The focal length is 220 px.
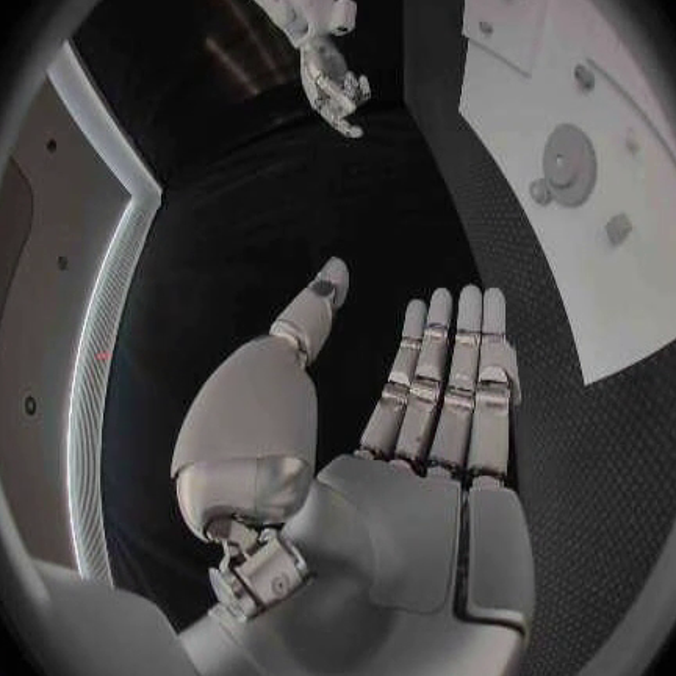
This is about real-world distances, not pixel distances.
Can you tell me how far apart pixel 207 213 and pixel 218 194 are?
4.94 inches

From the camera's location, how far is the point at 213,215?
103.8 centimetres

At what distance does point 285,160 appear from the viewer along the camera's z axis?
103.9 cm

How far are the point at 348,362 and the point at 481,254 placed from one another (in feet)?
1.451

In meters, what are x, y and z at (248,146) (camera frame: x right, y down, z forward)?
(-0.651, -1.081, 1.198)

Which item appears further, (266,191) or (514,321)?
(266,191)

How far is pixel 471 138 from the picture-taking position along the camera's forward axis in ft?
0.819

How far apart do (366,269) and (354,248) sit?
0.095m

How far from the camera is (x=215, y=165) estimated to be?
4.089 feet

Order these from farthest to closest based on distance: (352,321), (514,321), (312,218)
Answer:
(312,218) > (352,321) > (514,321)

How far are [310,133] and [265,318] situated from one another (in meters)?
1.015

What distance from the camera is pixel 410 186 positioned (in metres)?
0.812

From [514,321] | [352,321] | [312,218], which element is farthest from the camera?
[312,218]

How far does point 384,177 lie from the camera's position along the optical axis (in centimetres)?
85.3

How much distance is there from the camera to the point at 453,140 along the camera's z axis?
316 mm

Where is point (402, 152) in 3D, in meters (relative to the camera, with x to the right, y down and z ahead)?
(0.323, -0.756, 0.892)

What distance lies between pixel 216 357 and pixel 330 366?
1.493ft

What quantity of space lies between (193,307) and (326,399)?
0.721 meters

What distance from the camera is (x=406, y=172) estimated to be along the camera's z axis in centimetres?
84.4

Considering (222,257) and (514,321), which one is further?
(222,257)

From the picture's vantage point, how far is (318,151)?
100.5 cm

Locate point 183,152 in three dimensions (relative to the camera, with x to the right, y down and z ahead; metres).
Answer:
(-1.163, -1.091, 1.104)

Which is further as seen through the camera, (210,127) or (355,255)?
(210,127)
